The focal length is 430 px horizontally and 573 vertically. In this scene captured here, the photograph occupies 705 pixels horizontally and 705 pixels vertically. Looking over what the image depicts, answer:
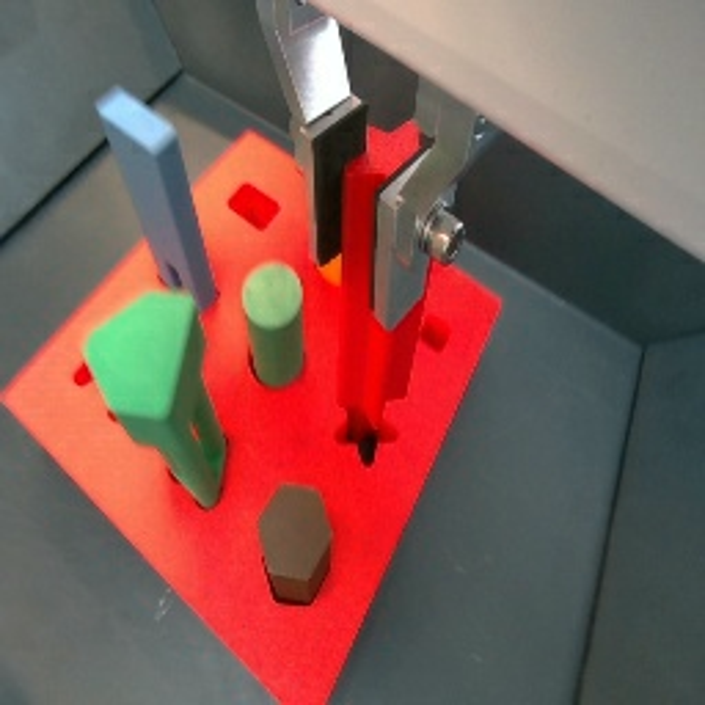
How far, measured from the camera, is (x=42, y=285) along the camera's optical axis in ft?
1.130

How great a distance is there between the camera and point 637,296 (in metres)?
0.332

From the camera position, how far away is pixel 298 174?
33.9 centimetres

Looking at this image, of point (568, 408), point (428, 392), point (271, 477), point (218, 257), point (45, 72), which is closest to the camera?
point (271, 477)

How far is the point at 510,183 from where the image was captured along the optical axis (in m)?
0.345

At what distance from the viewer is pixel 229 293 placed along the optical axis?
0.291m

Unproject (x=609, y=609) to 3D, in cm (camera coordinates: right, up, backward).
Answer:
(16.3, -11.9, -26.2)

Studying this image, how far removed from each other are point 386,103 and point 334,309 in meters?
0.162

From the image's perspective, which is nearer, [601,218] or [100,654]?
[100,654]

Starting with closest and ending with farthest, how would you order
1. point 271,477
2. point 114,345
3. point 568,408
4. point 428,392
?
point 114,345 → point 271,477 → point 428,392 → point 568,408

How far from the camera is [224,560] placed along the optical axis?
22.4 cm

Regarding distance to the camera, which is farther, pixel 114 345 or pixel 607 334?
pixel 607 334

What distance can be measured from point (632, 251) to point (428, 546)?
0.224 meters

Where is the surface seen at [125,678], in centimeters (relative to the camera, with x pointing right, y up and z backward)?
(-12.6, -14.0, -24.4)

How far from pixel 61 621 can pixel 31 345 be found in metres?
0.158

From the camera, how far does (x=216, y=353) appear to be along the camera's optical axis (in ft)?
0.894

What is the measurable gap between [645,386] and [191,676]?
352 mm

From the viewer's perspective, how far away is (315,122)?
5.25 inches

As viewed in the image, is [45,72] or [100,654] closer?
[100,654]

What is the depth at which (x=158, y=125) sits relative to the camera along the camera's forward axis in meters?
0.204

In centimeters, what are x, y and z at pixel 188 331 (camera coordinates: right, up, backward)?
(-5.9, 0.6, -16.2)

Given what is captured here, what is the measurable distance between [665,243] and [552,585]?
7.78 inches

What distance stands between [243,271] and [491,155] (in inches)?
8.18
